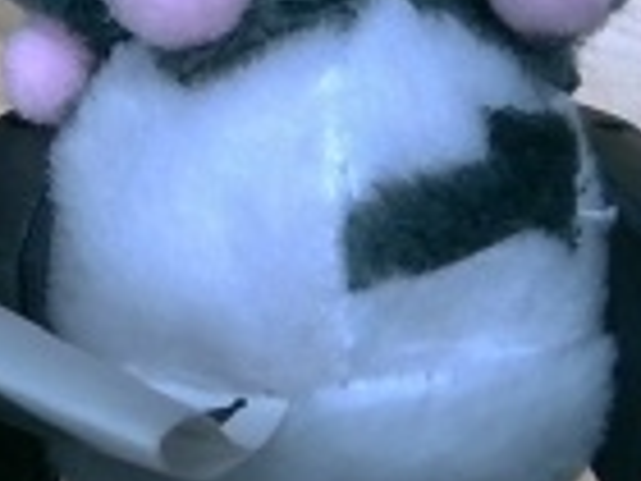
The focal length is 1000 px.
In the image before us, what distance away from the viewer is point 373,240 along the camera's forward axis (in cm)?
7.3

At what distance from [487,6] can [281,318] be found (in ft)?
0.097

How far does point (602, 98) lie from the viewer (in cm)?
29.4

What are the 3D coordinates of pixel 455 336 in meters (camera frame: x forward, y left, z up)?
(0.077, -0.010, -0.007)

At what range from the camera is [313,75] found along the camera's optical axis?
74 millimetres

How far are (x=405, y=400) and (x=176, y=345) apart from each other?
0.018 meters

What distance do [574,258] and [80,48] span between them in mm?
46

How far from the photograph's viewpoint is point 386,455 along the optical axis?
7.6cm

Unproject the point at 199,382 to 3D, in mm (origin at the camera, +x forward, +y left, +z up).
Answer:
(76, 9, -11)

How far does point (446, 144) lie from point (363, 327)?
0.015 metres

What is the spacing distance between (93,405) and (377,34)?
1.34 inches

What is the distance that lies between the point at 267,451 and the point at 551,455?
0.075 ft

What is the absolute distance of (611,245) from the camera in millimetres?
89

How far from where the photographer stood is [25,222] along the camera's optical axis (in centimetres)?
8.0

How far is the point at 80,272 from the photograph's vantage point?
0.267ft

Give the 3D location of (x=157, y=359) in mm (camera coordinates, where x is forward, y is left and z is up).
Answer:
(78, 13, -9)

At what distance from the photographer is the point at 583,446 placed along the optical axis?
3.36 inches

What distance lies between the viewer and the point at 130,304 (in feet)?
0.257
